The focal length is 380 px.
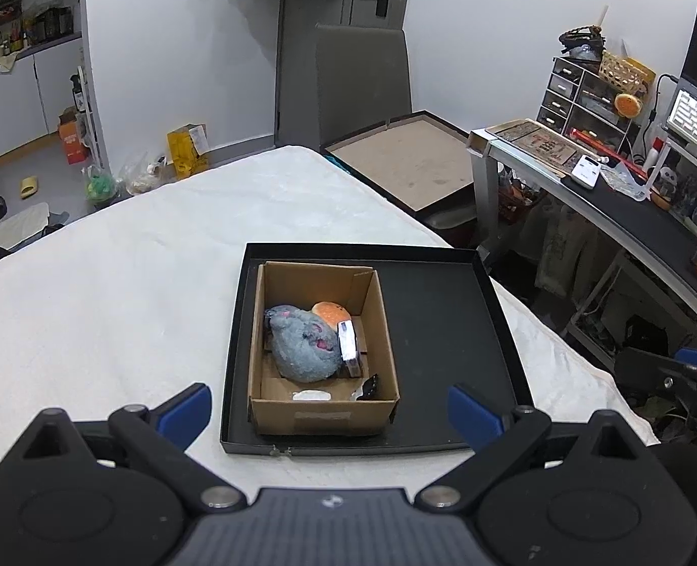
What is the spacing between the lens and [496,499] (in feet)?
0.177

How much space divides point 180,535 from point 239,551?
0.010 metres

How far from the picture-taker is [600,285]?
0.738 metres

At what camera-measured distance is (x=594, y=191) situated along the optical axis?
497 mm

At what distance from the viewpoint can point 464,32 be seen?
34.61 inches

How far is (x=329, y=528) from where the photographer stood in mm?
49

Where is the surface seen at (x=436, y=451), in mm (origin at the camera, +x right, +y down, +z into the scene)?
(107, 201, 414)

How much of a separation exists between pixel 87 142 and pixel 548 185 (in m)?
2.103

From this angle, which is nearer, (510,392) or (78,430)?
(78,430)

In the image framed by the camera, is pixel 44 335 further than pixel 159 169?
No

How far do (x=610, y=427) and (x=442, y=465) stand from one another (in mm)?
378

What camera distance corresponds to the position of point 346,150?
0.923m

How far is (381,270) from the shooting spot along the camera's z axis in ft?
2.008

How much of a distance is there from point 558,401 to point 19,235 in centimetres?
191.9

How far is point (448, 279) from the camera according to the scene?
0.616 m

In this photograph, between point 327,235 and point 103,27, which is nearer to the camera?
point 327,235

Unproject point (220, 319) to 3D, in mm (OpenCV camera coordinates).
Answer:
(-182, 51, 515)
